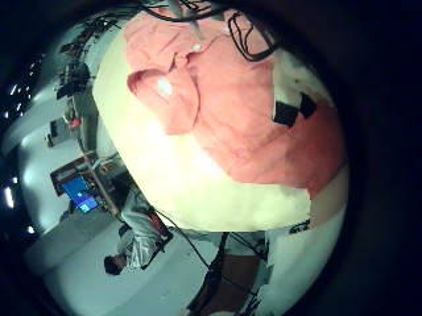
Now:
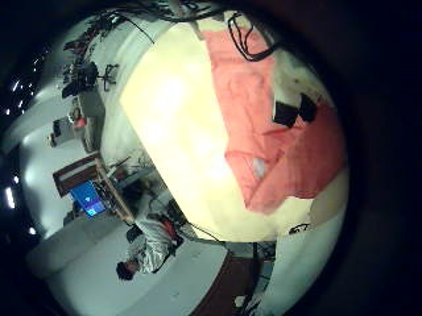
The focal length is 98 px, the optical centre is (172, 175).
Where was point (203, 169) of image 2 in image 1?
[142, 135]
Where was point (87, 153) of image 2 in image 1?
[83, 152]
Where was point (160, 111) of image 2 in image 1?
[111, 93]
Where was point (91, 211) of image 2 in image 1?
[84, 207]
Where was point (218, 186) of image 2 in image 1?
[158, 151]
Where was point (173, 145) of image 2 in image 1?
[120, 119]
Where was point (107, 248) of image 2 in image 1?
[100, 245]
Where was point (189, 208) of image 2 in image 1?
[146, 188]
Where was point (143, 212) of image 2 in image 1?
[128, 205]
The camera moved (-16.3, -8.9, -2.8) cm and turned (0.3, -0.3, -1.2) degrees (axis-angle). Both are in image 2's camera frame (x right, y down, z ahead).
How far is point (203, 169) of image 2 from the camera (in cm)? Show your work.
Same point in image 1: (142, 135)
Lens distortion: small
Corrected for the turn = (142, 135) rotated by (-0.3, 0.3, 1.2) degrees = (143, 135)
Parallax in x = 143 - 203 = -60 px
Pixels from centre = 143 - 172 = -29 px
Depth = (focal length · move right - pixels from centre · move ahead) / parallax = (98 · (-16.3) - (-29) · (-2.8)) / (-60) = (-1597.4 - 81.2) / (-60) = -1678.6 / (-60) = 28.0 cm
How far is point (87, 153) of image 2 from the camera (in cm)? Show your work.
Same point in image 1: (83, 152)
Lens distortion: too large to triangulate
Estimated depth ≈ 306.5 cm
